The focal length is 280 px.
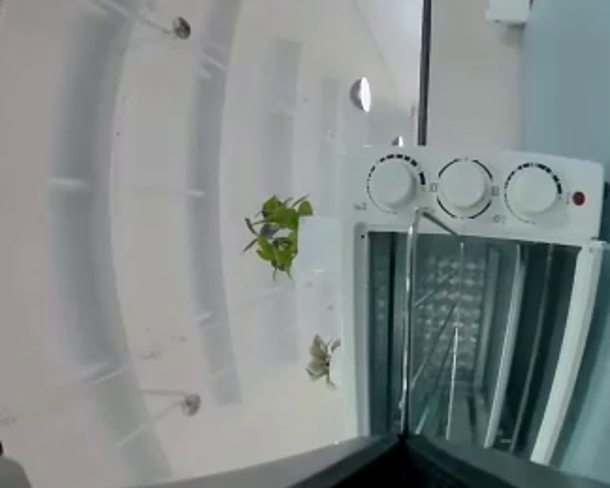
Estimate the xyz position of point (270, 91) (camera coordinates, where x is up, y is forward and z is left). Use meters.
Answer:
(2.170, 4.158, 0.586)

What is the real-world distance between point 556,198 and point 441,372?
40.2 cm

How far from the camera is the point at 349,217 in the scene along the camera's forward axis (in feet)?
0.90

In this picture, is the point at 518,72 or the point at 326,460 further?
the point at 518,72

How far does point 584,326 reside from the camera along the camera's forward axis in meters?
0.17

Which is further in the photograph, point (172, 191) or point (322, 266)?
point (172, 191)

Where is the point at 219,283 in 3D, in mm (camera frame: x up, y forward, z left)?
(-468, 3719, 1083)

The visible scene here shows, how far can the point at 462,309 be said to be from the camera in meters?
0.44

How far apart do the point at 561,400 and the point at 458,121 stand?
65.8 centimetres

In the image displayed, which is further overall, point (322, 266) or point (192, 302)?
point (192, 302)

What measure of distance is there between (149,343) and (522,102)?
3366 mm

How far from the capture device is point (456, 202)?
0.22 metres

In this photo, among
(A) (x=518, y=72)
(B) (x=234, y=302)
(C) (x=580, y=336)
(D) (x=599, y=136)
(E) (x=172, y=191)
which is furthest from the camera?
(B) (x=234, y=302)

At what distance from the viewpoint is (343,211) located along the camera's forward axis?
27.8cm

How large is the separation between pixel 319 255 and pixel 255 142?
13.216 ft

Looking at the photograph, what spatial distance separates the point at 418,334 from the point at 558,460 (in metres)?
0.32

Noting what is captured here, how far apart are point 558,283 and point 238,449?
3.96 metres

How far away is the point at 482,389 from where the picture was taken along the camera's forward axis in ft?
1.31

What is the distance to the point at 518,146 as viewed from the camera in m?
0.55

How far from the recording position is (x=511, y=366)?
247mm

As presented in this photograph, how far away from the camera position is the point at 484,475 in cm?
4.9

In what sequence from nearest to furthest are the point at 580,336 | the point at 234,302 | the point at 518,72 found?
the point at 580,336, the point at 518,72, the point at 234,302

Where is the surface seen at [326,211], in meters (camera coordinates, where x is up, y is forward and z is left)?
(0.561, 5.108, -0.362)
